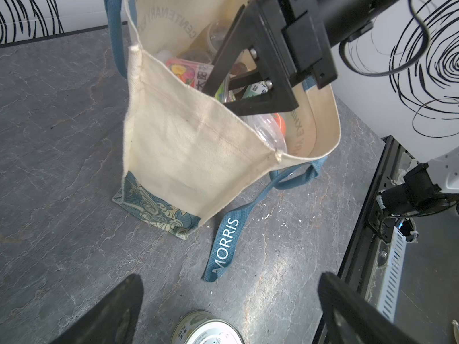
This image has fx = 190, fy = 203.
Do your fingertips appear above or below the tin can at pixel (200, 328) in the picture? The fingertips appear above the tin can at pixel (200, 328) in the picture.
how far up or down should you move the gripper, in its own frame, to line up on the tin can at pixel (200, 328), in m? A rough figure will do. Move 0.14 m down.
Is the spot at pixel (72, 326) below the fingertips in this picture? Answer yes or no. Yes.
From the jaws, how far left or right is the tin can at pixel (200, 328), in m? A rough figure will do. My estimate is 0.03 m left.
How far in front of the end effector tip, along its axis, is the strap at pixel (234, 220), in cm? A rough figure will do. Roughly 19 cm ahead of the tips.
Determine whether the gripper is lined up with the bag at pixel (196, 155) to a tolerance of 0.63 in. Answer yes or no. no
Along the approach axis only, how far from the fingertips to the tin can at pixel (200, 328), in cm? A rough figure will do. Roughly 5 cm.
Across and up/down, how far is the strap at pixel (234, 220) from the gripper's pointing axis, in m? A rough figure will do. Shift 0.01 m right and 0.12 m down.
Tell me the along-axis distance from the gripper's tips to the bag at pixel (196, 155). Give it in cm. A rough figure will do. 9 cm from the fingertips.
